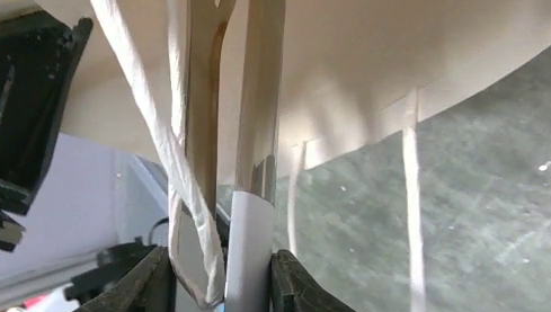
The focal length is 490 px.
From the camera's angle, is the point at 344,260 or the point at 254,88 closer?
the point at 254,88

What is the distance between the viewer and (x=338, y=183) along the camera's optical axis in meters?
0.34

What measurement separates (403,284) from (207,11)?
9.27 inches

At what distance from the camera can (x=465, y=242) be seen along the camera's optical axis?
0.27 metres

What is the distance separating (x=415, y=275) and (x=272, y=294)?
19.6 centimetres

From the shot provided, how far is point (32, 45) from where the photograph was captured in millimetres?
185

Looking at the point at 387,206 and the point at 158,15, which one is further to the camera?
the point at 387,206

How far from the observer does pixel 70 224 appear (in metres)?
0.70

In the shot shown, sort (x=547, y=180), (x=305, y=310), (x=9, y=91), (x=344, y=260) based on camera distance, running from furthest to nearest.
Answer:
(x=344, y=260), (x=547, y=180), (x=9, y=91), (x=305, y=310)

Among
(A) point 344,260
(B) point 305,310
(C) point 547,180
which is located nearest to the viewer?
(B) point 305,310

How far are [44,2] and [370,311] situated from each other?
28.0 cm

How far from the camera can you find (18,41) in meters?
0.18

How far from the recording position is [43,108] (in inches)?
7.43

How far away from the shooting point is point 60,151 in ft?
2.09

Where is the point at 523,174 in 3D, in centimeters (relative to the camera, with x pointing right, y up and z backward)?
(11.8, -0.9, -24.1)

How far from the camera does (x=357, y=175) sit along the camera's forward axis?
32.7 centimetres

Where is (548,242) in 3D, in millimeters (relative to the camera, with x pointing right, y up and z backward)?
(129, -41, -236)

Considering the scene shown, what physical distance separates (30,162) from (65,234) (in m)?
0.58

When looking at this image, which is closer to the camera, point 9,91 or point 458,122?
point 9,91

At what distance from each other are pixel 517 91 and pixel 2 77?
0.725ft

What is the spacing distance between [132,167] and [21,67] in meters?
0.47

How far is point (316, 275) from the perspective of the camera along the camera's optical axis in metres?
0.38

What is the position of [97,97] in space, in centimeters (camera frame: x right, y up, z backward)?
(-7.9, 2.6, -21.5)
